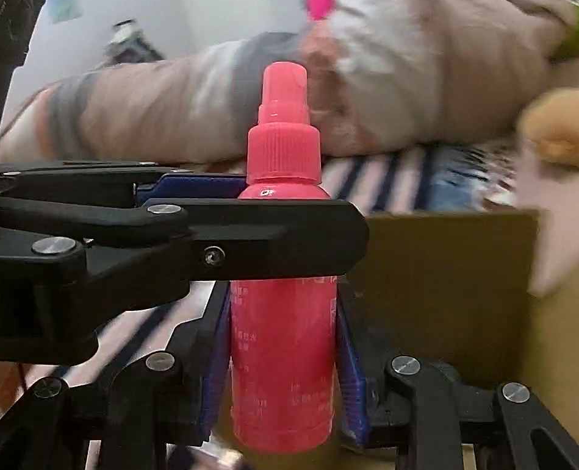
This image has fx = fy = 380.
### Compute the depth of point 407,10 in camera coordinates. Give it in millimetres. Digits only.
490

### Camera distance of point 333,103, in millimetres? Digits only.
652

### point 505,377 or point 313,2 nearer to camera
point 505,377

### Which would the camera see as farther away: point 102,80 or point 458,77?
point 102,80

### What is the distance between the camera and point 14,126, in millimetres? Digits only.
810

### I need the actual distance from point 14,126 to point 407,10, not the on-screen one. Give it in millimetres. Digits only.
1011

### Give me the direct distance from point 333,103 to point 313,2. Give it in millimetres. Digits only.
2229

